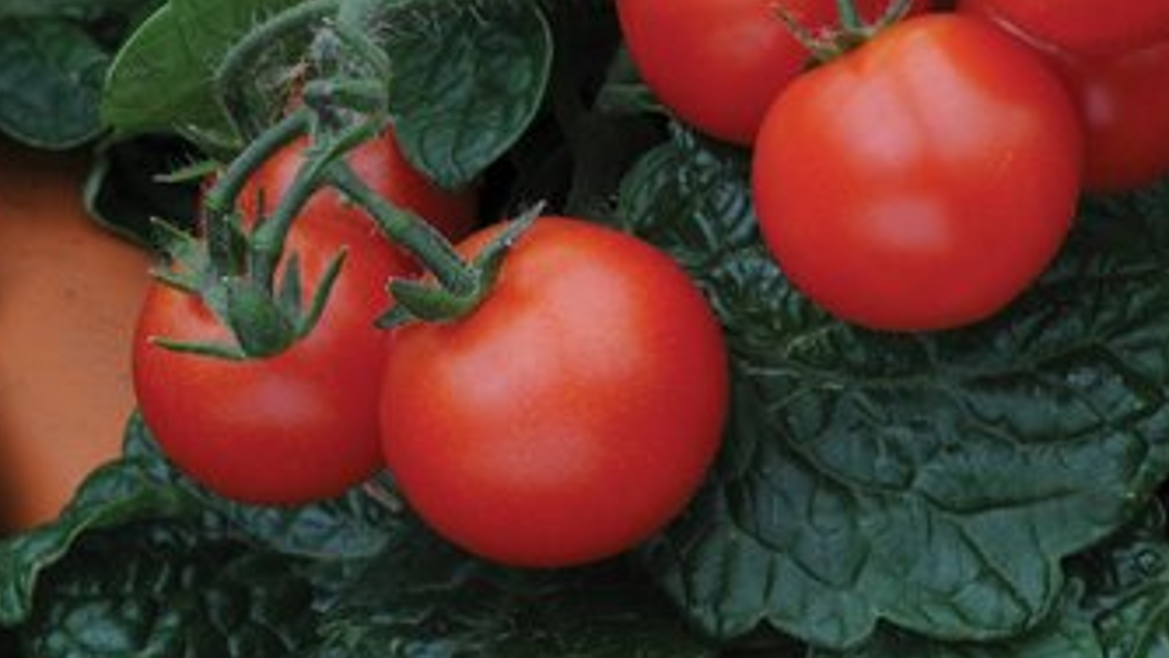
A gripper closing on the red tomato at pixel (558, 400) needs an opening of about 0.03 meters.
